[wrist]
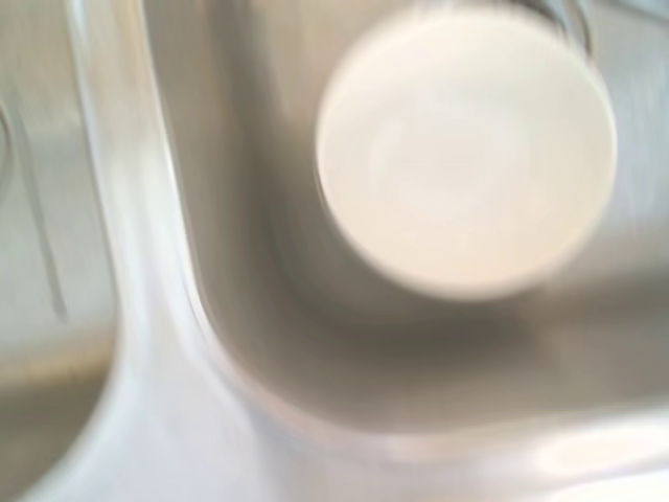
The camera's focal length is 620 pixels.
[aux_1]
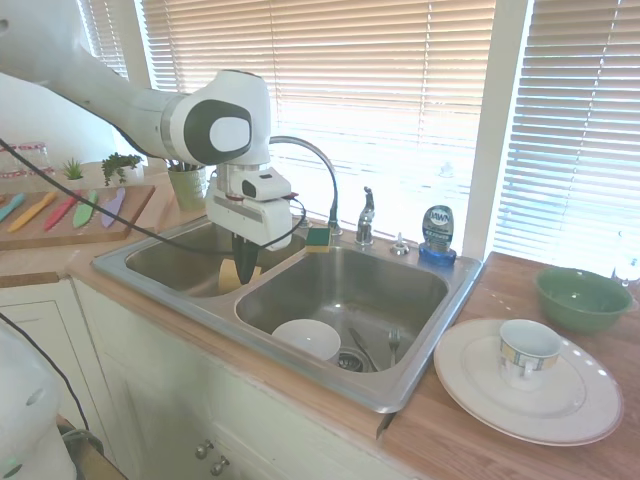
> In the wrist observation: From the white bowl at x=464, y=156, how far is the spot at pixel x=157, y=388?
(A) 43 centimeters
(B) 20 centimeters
B
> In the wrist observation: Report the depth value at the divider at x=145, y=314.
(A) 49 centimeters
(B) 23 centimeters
B
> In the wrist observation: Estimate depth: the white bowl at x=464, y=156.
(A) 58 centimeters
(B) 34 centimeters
B
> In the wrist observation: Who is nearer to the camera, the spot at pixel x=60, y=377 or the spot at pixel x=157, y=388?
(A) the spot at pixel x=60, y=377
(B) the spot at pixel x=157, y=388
B
